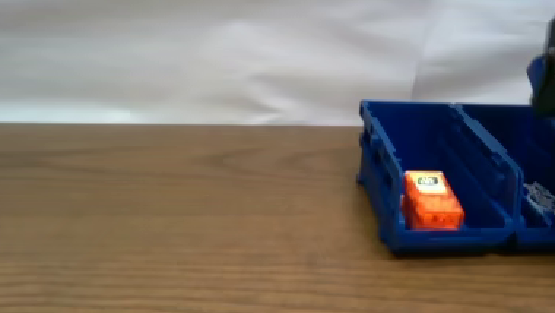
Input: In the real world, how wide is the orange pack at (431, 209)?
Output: ~4.5 centimetres
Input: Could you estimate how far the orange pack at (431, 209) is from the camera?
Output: ~38.9 centimetres
